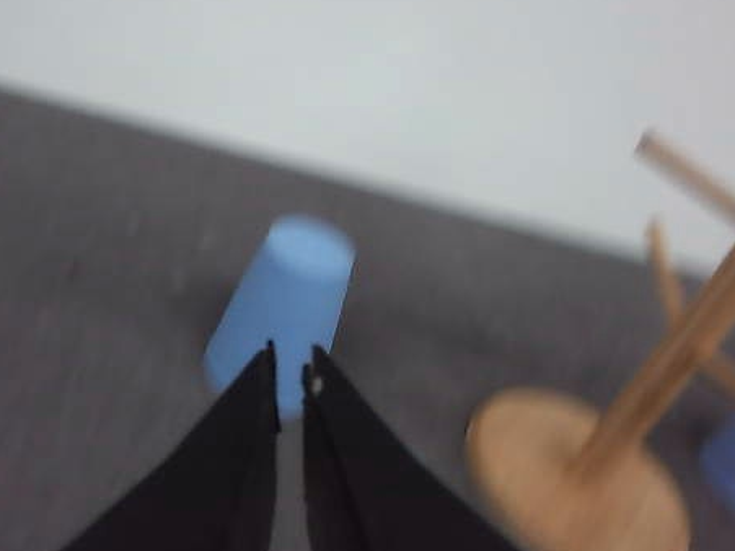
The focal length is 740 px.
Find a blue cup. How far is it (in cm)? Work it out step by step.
Pixel: (289, 295)
Edge pixels: (236, 290), (332, 334)
Span in pixels = √((332 − 236)² + (334 − 290)²) = 106 px
True span ≈ 6.8 cm
Depth = focal length × true span / span in pixels = 740 × 6.8 / 106 = 47.5 cm
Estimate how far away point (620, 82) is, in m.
0.773
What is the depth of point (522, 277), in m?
0.742
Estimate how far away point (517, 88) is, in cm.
77.8
